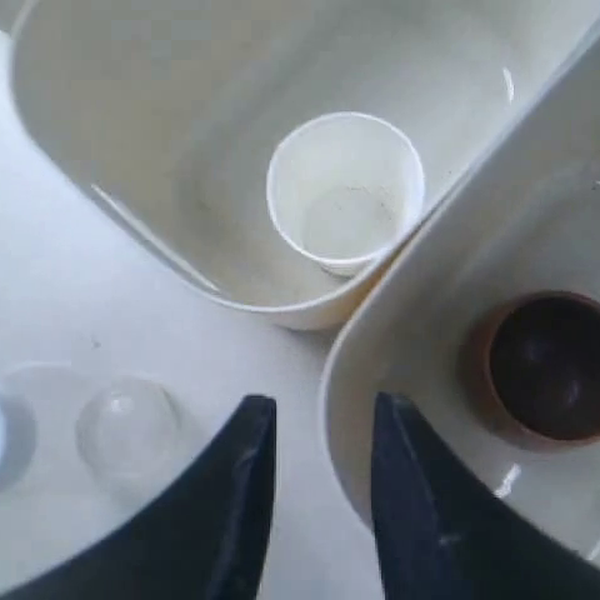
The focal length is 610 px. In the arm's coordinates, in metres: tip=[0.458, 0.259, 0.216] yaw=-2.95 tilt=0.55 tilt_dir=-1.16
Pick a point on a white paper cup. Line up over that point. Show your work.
White paper cup: at (346, 191)
Where the gripper would land: (363, 411)
Offset right in the image ≈ -0.017 m
Offset up in the image ≈ 0.123 m
Image right, in the arm's axes = (cos(yaw), sin(yaw)) = (cos(-2.95), sin(-2.95)) = (-0.982, -0.190)
Image up, in the arm's axes = (-sin(yaw), cos(yaw)) = (0.190, -0.982)
Move = offset right × image right + offset up × image up = -0.017 × (-0.982, -0.190) + 0.123 × (0.190, -0.982) = (0.040, -0.118) m
Goal = tip + move = (0.458, 0.259) + (0.040, -0.118) = (0.498, 0.141) m
Length of the move = √(0.040² + (-0.118)²) = 0.125 m
Lined up before moving (within 0.02 m)? 0.125 ≥ 0.02, so no
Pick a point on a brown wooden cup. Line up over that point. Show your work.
Brown wooden cup: at (558, 369)
Where the gripper would land: (363, 411)
Offset right in the image ≈ 0.098 m
Offset up in the image ≈ 0.021 m
Image right, in the arm's axes = (cos(yaw), sin(yaw)) = (cos(-2.95), sin(-2.95)) = (-0.982, -0.190)
Image up, in the arm's axes = (-sin(yaw), cos(yaw)) = (0.190, -0.982)
Move = offset right × image right + offset up × image up = 0.098 × (-0.982, -0.190) + 0.021 × (0.190, -0.982) = (-0.092, -0.039) m
Goal = tip + move = (0.458, 0.259) + (-0.092, -0.039) = (0.366, 0.220) m
Length of the move = √((-0.092)² + (-0.039)²) = 0.100 m
Lined up before moving (within 0.02 m)? 0.100 ≥ 0.02, so no
